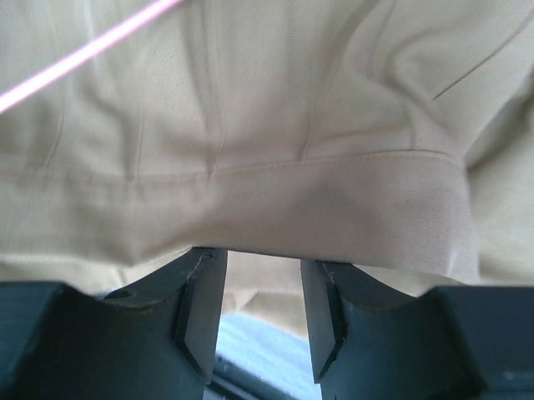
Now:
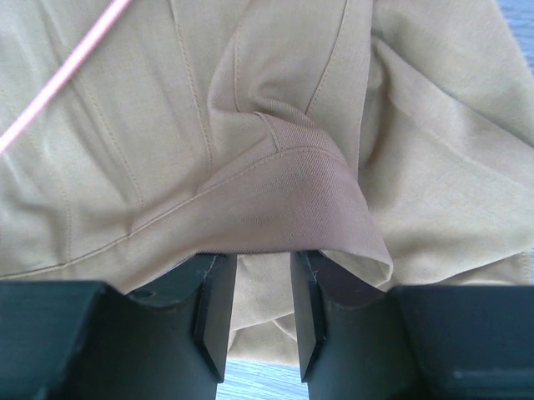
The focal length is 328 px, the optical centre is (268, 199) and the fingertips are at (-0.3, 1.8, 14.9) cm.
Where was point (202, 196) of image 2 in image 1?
[310, 164]
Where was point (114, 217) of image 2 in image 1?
[192, 146]
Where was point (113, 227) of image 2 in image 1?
[192, 157]
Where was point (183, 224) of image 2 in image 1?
[282, 187]
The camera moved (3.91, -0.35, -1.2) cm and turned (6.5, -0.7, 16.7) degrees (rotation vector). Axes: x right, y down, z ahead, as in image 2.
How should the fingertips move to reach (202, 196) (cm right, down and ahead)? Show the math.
In image 1: (310, 164)
Lens distortion: small
Without the rotation = (310, 164) rotated by (-6.5, 0.7, -16.7) degrees = (307, 190)
Parallax in x = 307 - 202 = 105 px
Pixels from centre = 307 - 268 = 39 px
Depth = (focal length · move right - pixels from centre · move ahead) / parallax = (328 · 3.91 - 39 · (-1.2)) / 105 = (1282.48 - (-46.8)) / 105 = 1329.28 / 105 = 12.7 cm
Right of the camera = (x - centre x) · depth / focal length = (202 - 268) · 12.7 / 328 = -2.6 cm
Down from the camera = (y - centre y) · depth / focal length = (196 - 199) · 12.7 / 328 = -0.1 cm
From the fingertips = (right, down, depth) - fingertips = (-2.6, -0.1, 12.7) - (-0.3, 1.8, 14.9) = (-2.3, -1.9, -2.2) cm
Between the fingers? no
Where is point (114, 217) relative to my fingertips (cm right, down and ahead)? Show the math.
In image 1: (192, 146)
Lens distortion: small
Without the rotation = (192, 146) rotated by (-6.5, 0.7, -16.7) degrees = (190, 206)
Parallax in x = 190 - 114 = 76 px
Pixels from centre = 190 - 268 = -78 px
Depth = (focal length · move right - pixels from centre · move ahead) / parallax = (328 · 3.91 - (-78) · (-1.2)) / 76 = (1282.48 - 93.6) / 76 = 1188.88 / 76 = 15.6 cm
Right of the camera = (x - centre x) · depth / focal length = (114 - 268) · 15.6 / 328 = -7.3 cm
Down from the camera = (y - centre y) · depth / focal length = (217 - 199) · 15.6 / 328 = 0.9 cm
From the fingertips = (right, down, depth) - fingertips = (-7.3, 0.9, 15.6) - (-0.3, 1.8, 14.9) = (-7.0, -0.9, 0.7) cm
Between the fingers? no
